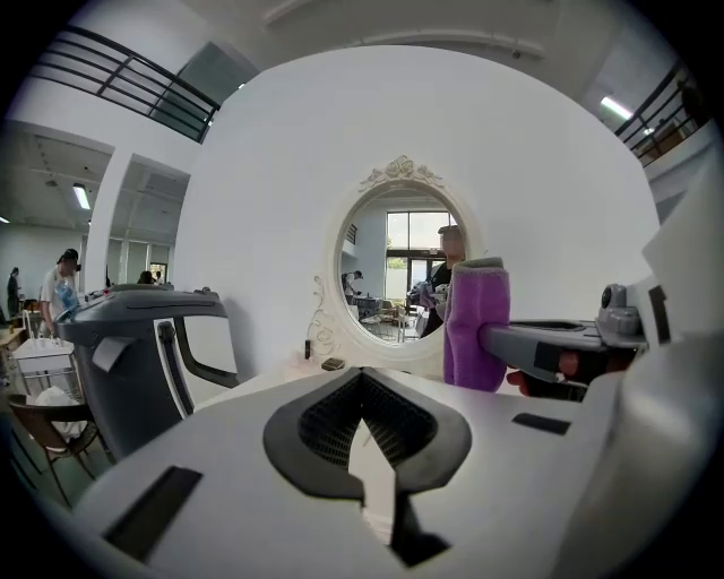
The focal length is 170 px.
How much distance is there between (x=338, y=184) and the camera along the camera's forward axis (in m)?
0.608

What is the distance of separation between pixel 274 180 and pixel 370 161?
1.686 feet

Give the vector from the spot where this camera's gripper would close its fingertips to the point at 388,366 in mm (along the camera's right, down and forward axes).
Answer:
(86, 221, 442)

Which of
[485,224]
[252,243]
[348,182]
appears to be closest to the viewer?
[485,224]

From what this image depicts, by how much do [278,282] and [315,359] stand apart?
1.197 feet

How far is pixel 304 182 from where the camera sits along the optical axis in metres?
0.666

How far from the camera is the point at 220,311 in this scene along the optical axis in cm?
62.3

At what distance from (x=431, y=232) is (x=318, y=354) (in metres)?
0.606

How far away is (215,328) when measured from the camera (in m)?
0.583

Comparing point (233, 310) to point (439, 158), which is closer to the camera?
point (439, 158)

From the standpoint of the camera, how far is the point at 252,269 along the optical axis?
30.69 inches

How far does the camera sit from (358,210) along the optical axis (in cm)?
61.9

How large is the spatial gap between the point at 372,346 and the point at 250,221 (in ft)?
2.867

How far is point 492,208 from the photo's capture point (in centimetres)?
43.8

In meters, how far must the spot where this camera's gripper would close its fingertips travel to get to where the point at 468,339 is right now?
0.089

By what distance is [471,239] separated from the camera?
46.5 cm

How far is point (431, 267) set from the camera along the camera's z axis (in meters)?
0.551

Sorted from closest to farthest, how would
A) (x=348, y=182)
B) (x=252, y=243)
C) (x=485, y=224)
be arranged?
(x=485, y=224) < (x=348, y=182) < (x=252, y=243)

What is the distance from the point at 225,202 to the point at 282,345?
3.332ft

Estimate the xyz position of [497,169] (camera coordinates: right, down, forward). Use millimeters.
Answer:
(461, -402, 419)

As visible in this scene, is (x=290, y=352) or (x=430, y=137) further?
(x=290, y=352)

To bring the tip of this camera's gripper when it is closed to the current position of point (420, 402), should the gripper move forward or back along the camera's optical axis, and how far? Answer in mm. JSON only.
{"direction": "back", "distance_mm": 46}

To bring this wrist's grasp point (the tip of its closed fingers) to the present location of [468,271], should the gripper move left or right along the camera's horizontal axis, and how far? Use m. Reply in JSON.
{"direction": "right", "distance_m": 0.080}

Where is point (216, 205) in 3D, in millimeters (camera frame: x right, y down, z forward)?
(-1047, -597, 951)

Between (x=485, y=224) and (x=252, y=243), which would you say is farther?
(x=252, y=243)

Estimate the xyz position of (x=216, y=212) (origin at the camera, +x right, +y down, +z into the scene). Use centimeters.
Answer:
(-102.7, -53.7, 94.5)

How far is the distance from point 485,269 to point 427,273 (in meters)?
0.451
